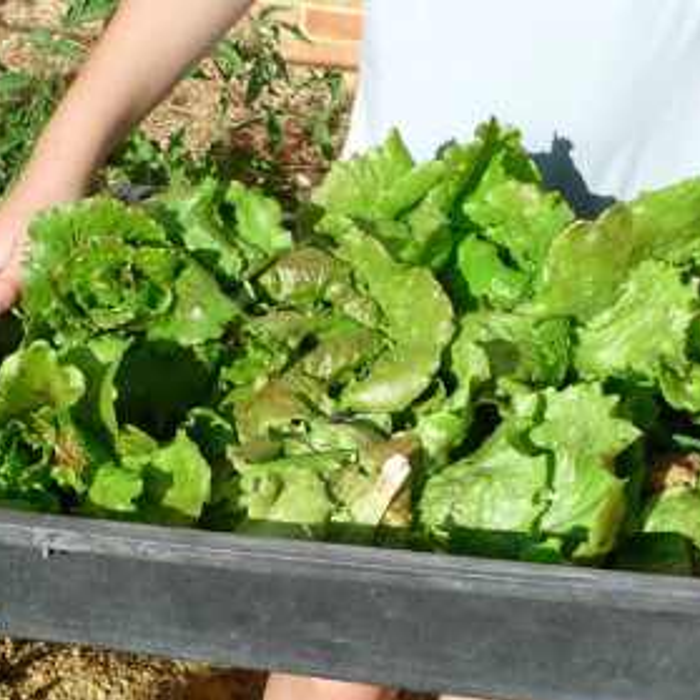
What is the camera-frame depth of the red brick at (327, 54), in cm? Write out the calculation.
Opposite edges: (287, 54), (359, 58)
Actual size across the line of sight ~ 27.5 cm
Size in pixels = sqrt((359 - 287)**2 + (58 - 54)**2) = 72 px
Focal length ~ 1430 px
Depth = focal length * actual size / size in pixels = 1430 * 27.5 / 72 = 546.2 cm
